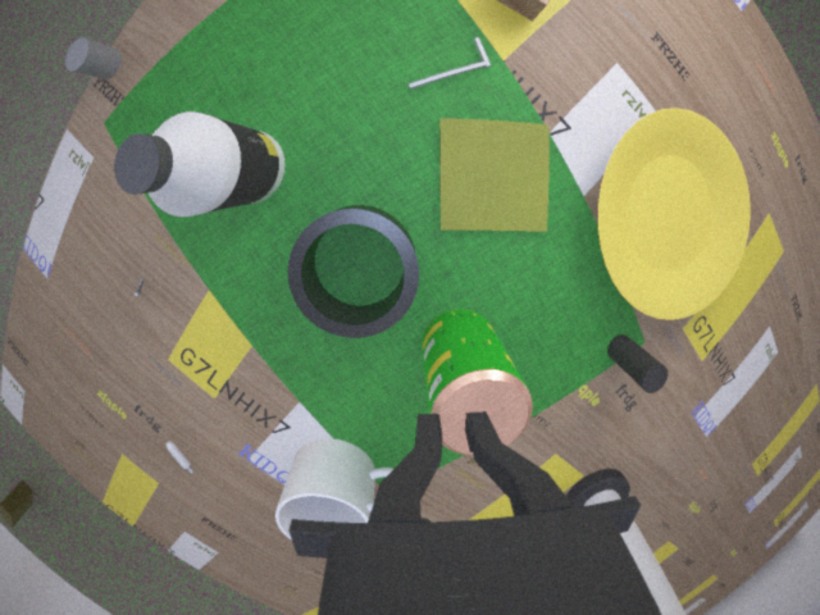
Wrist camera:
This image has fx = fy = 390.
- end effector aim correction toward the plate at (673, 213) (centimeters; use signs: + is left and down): (-24, -10)
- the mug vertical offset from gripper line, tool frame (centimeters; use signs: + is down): +14
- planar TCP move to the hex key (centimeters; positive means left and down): (-2, -20)
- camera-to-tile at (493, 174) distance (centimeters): 30
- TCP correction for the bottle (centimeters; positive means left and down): (+13, -12)
